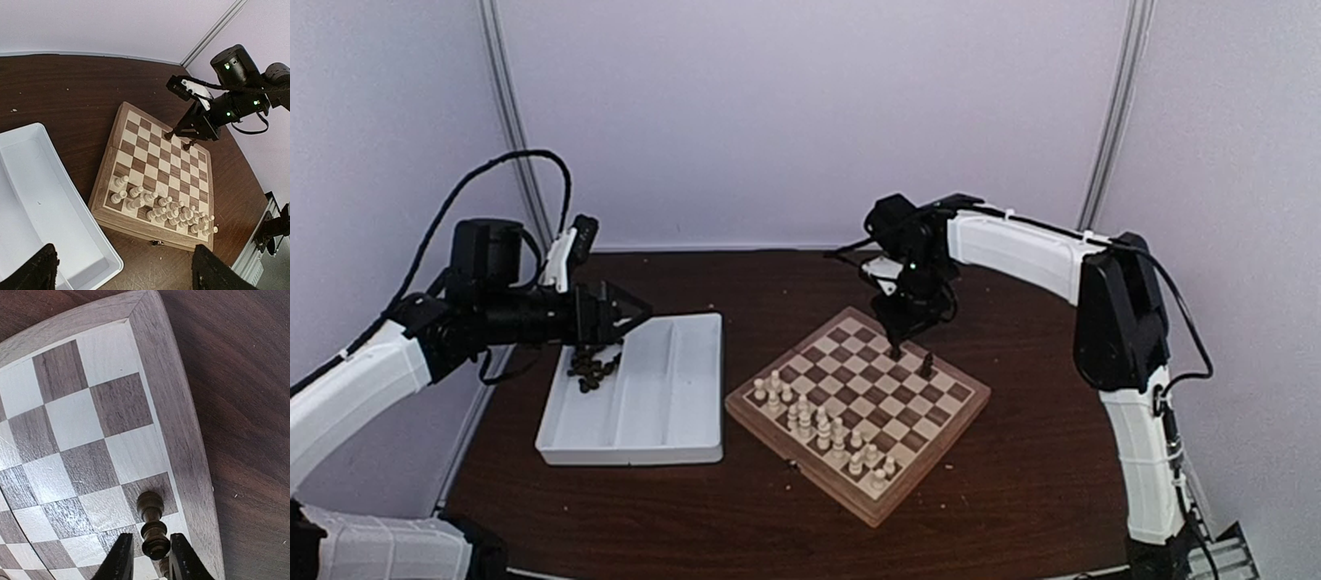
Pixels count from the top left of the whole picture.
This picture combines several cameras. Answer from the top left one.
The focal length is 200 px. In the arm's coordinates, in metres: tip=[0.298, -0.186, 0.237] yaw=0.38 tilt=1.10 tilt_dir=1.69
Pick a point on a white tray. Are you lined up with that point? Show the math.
White tray: pixel (27, 199)
Going straight down, the gripper lands at: (55, 264)
Gap right in the picture ≈ -0.057 m
Gap up in the picture ≈ 0.091 m
Picture right, in the arm's axes = (cos(yaw), sin(yaw)) = (cos(0.38), sin(0.38)) = (0.929, 0.371)
Picture up, in the arm's axes = (-sin(yaw), cos(yaw)) = (-0.371, 0.929)
Move = gap right · picture right + gap up · picture up = -0.057 · (0.929, 0.371) + 0.091 · (-0.371, 0.929) = (-0.087, 0.063) m
Goal = tip + move = (0.298, -0.186) + (-0.087, 0.063) = (0.211, -0.123) m
Length of the move = √((-0.087)² + 0.063²) = 0.107 m
Lined up (within 0.02 m)? 0.107 ≥ 0.02, so no
